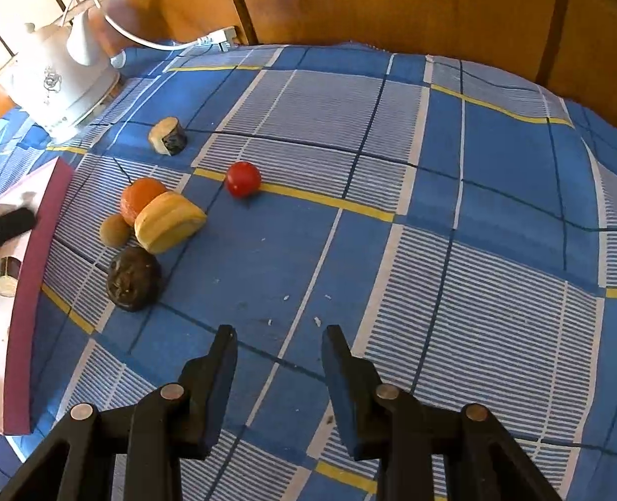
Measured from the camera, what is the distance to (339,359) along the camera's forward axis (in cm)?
9.7

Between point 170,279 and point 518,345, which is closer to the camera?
point 518,345

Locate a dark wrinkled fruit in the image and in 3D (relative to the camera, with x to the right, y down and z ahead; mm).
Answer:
(134, 278), at (-113, 19, 177)

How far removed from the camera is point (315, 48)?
295 millimetres

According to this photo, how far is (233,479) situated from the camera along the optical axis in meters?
0.133

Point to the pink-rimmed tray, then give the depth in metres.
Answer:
[36,282], 0.200 metres

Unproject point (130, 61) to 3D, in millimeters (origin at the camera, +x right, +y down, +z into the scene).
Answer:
(-309, -343, 403)

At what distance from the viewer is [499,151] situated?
0.677 ft

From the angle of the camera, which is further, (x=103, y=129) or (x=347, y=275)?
(x=103, y=129)

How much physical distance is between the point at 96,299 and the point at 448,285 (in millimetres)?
251

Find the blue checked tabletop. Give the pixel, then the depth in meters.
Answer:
(485, 252), 0.175 meters

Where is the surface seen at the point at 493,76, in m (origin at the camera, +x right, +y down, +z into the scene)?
(0.205, -0.185, 0.248)

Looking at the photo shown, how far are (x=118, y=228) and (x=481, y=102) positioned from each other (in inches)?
13.22

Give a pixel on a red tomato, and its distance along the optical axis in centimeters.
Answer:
[243,179], 20.6 centimeters

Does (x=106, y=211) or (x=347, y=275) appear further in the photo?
(x=106, y=211)

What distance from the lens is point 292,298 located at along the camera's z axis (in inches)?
7.13

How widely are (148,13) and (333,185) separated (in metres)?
0.430

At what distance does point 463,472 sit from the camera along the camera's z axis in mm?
54

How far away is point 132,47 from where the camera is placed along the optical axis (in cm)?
39.1

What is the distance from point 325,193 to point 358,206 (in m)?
0.026

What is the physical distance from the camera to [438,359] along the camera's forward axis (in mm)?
153
